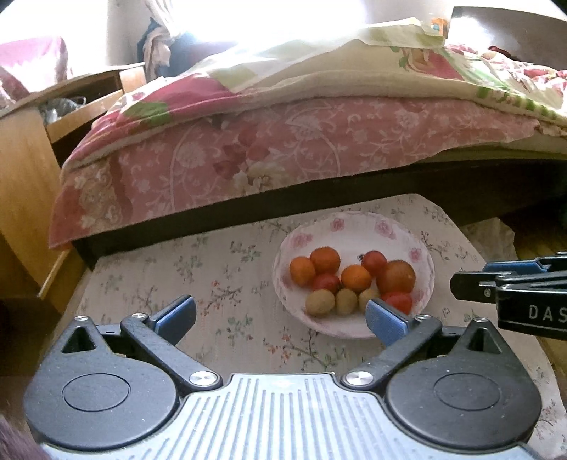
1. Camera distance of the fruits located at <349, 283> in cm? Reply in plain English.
About 26.8 centimeters from the camera.
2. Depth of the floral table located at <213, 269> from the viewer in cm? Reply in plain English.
Close to 34.9 centimeters.
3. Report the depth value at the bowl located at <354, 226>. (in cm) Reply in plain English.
It's about 34.6 centimeters away.
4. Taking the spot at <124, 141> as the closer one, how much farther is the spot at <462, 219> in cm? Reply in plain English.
16.5 centimeters, approximately.
